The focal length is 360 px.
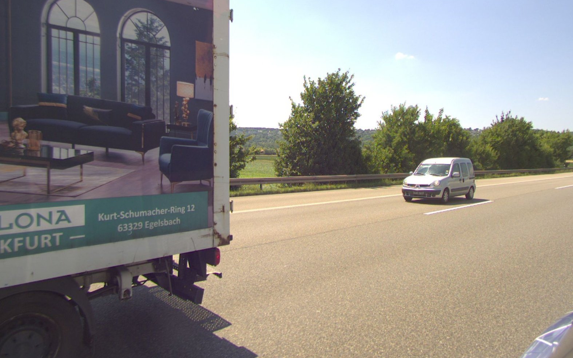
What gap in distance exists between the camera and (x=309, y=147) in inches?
987

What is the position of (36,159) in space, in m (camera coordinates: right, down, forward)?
(-1.49, -0.11, 2.04)

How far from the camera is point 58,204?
2.11m

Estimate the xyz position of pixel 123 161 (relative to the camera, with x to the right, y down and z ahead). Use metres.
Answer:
(-1.13, -0.11, 2.42)

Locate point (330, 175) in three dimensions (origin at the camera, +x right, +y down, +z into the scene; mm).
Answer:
(2528, -182, 21146)

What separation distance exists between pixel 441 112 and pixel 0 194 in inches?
1580

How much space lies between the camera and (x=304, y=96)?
26.5 m

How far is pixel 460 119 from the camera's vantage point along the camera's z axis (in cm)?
4357

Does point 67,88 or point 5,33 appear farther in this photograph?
point 67,88

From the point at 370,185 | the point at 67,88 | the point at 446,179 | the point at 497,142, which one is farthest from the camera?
the point at 497,142

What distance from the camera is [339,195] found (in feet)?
53.6

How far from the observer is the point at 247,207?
11.8 metres

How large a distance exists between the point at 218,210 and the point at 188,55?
8536 mm

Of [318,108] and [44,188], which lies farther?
[318,108]

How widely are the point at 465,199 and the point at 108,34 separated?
50.9 ft

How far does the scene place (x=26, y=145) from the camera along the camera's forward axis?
1.99 meters

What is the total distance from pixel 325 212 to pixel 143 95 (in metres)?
8.94

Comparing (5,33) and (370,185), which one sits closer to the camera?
(5,33)

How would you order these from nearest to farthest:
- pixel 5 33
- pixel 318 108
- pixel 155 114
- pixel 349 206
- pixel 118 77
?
pixel 5 33 < pixel 118 77 < pixel 155 114 < pixel 349 206 < pixel 318 108

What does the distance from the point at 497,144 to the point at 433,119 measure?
20.1 metres

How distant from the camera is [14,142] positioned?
6.41ft

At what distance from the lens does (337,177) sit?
21569mm

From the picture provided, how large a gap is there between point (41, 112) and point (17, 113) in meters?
0.12
